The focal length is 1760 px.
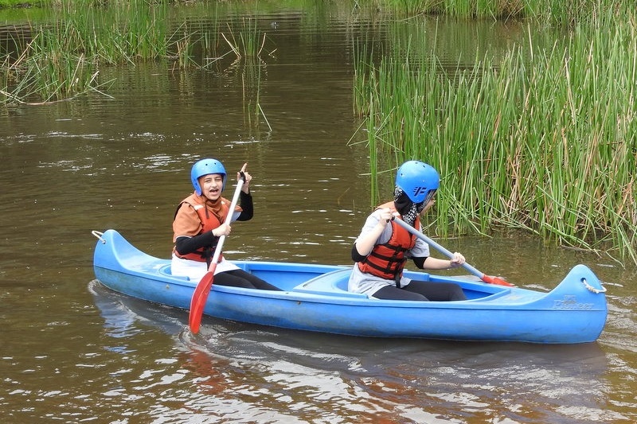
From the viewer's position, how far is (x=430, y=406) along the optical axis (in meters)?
9.14

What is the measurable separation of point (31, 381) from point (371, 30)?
30.0 metres

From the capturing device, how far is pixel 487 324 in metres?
10.5

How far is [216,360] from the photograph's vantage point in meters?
10.6

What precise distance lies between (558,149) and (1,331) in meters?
4.47

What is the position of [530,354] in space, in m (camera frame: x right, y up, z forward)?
(1.25, -0.84, 10.38)

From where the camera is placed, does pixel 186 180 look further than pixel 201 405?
Yes

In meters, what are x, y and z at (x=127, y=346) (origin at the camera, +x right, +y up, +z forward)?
(-1.20, -0.84, 11.00)

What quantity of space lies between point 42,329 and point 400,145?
7223 millimetres

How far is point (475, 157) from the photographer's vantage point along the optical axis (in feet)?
46.7

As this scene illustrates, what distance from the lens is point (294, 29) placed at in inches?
1663

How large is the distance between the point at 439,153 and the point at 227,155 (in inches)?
247

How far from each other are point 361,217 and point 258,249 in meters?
1.74

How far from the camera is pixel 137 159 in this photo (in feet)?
66.8

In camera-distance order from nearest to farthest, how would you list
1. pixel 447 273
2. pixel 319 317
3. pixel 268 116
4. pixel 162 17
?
1. pixel 319 317
2. pixel 447 273
3. pixel 268 116
4. pixel 162 17

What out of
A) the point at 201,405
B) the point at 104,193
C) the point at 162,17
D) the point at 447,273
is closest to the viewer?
the point at 201,405

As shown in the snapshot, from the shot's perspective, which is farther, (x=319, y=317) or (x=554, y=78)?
(x=554, y=78)

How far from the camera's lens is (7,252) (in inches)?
565

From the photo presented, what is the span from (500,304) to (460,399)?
1.22 m

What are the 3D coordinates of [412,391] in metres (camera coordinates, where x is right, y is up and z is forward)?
(0.51, -0.98, 9.53)

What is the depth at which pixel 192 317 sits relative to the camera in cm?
1131

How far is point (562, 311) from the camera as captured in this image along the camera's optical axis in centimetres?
1029

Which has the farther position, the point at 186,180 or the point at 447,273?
the point at 186,180
